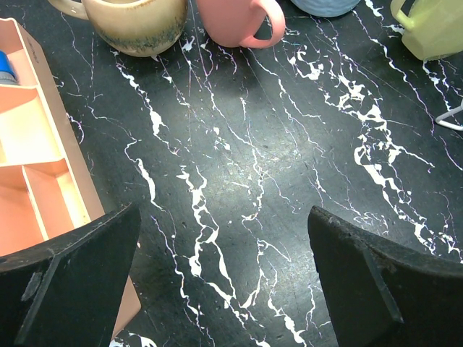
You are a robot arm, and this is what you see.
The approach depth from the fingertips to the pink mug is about 0.211m.
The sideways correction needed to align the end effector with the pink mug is 0.006m to the right.
